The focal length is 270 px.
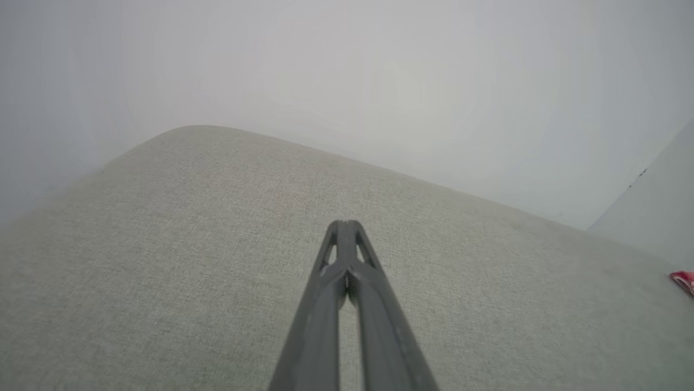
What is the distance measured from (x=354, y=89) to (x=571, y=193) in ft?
2.04

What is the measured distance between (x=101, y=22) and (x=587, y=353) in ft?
3.12

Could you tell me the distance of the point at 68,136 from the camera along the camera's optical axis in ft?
2.15

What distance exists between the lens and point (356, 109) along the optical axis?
596mm

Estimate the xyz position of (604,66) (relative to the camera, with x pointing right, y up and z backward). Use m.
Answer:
(0.523, 0.238, -0.498)

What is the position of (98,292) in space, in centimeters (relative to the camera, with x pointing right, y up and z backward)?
(-17.7, -7.7, -18.5)

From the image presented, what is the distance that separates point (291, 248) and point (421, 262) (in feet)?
0.44

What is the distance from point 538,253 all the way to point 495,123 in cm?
34.6

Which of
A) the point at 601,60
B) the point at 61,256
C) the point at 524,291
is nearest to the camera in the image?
the point at 61,256

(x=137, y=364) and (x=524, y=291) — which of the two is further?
(x=524, y=291)

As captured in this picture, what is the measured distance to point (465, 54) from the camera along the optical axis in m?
0.52

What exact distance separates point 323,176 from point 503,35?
441mm

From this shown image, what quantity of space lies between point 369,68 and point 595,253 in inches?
20.14

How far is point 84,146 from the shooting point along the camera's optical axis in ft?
2.31

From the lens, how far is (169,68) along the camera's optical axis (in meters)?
0.58

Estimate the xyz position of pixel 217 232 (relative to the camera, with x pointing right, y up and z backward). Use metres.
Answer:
(-0.119, -0.044, -0.252)

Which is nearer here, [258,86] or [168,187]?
[168,187]

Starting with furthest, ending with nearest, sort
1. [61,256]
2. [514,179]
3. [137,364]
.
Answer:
[514,179] → [61,256] → [137,364]

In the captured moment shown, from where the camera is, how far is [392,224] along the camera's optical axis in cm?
32.0

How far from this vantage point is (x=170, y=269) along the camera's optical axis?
21.1cm

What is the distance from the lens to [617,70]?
50.0 centimetres

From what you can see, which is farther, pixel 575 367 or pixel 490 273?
pixel 490 273

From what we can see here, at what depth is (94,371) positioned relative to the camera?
14.9 cm
